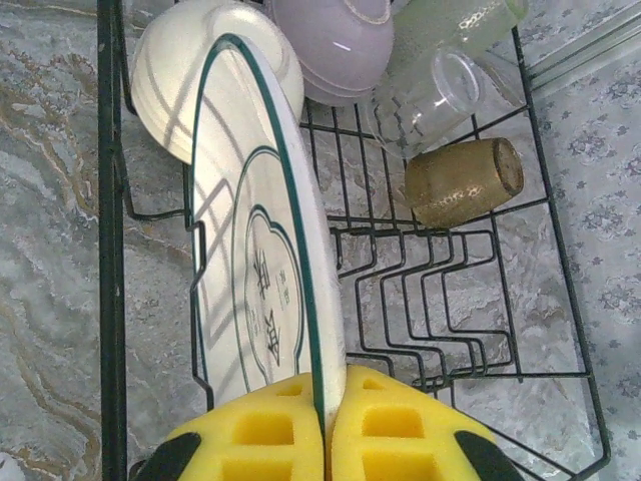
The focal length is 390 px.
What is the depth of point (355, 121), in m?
0.379
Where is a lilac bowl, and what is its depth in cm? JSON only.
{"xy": [336, 40], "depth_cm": 28.2}
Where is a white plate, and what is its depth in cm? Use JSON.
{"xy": [250, 281], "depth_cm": 15.3}
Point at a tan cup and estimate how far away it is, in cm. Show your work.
Pixel: (465, 180)
Endpoints: (404, 200), (520, 163)
Span in pixels = √((520 − 404)² + (200 − 163)²) = 122 px
True span ≈ 9.9 cm
Depth = focal length × true span ÷ span in pixels = 390 × 9.9 ÷ 122 = 31.6 cm
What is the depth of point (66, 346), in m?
0.224
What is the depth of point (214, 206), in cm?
17.0
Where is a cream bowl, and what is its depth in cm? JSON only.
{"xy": [166, 69], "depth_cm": 21.7}
